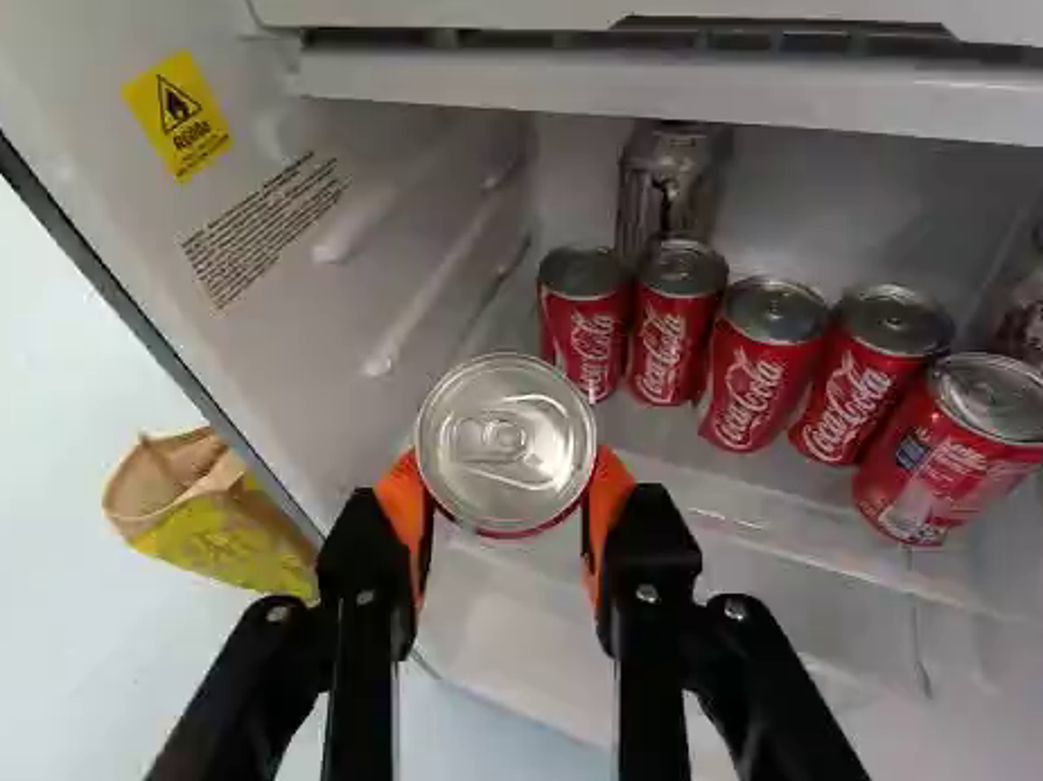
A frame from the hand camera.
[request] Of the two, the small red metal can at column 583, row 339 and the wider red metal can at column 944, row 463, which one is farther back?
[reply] small red metal can
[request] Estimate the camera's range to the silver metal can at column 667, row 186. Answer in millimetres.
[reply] 339
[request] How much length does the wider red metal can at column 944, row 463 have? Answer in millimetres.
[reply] 111
